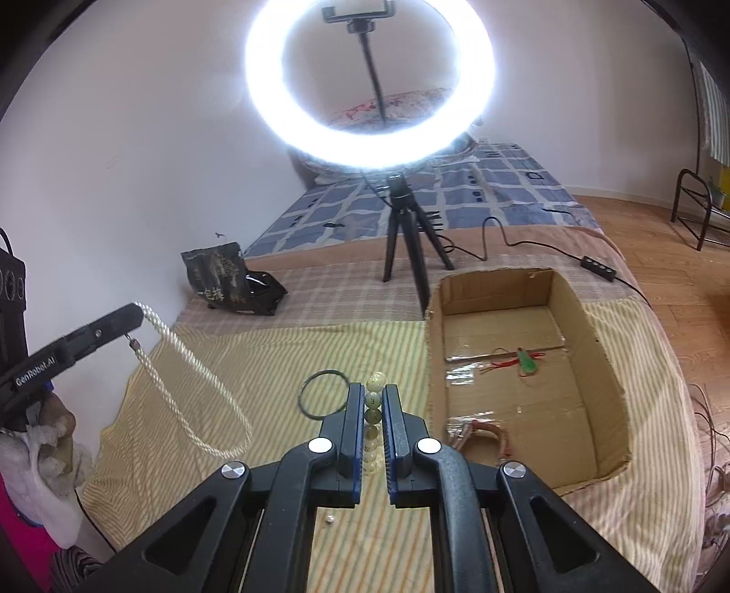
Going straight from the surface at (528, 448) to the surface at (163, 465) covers forty-eight centimetres.
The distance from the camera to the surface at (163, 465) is twenty-nine centimetres.
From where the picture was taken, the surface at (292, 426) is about thirty-one centimetres away.
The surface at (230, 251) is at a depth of forty-two centimetres.
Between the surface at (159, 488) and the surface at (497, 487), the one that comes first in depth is the surface at (497, 487).
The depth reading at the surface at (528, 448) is twenty-one centimetres.
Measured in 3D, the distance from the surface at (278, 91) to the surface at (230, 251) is twenty-eight centimetres.
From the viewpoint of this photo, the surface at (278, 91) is twenty-one centimetres away.
